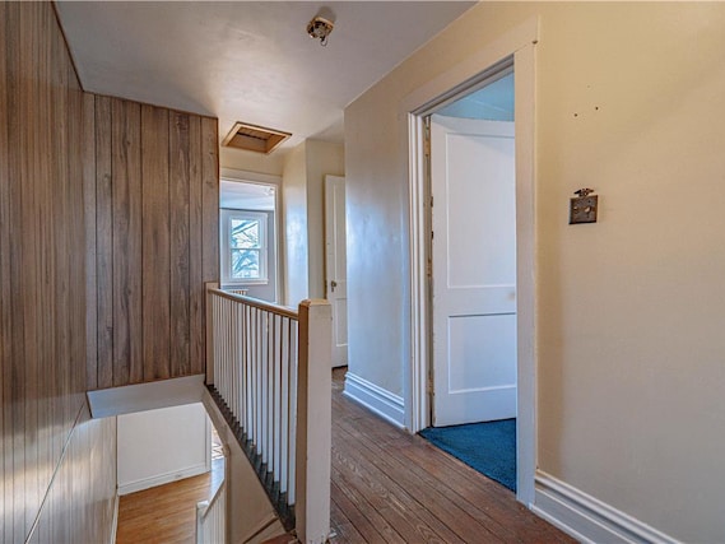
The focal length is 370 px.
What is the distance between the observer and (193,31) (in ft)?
6.48

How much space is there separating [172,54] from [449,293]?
2146 millimetres

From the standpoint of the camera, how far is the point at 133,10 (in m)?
1.82

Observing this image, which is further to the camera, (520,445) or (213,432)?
(213,432)

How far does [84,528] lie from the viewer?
2290 mm

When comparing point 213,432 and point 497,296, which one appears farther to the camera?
point 213,432

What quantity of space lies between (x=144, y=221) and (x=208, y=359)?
1.19m

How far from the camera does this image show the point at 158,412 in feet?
15.1

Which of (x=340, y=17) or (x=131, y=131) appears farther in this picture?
(x=131, y=131)

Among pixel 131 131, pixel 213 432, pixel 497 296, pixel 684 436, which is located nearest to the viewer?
pixel 684 436

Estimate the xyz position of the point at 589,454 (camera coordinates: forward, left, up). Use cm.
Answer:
(132, -82, -66)

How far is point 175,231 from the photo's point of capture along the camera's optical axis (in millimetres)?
2971

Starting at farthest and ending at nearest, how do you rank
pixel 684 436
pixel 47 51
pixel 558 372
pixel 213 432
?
pixel 213 432, pixel 47 51, pixel 558 372, pixel 684 436

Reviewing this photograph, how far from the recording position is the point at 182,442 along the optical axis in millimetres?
4750

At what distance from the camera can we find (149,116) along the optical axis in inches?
113

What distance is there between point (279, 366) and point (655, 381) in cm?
136

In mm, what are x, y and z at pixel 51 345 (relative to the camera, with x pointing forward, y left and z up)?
(1715, 1401, -334)

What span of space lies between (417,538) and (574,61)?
186cm

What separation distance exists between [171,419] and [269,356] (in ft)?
12.6

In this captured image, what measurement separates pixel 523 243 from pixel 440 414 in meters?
1.22

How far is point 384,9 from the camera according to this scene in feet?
5.93

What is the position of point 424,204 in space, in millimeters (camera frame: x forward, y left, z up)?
(2206, -375, 402)

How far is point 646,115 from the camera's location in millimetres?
1148
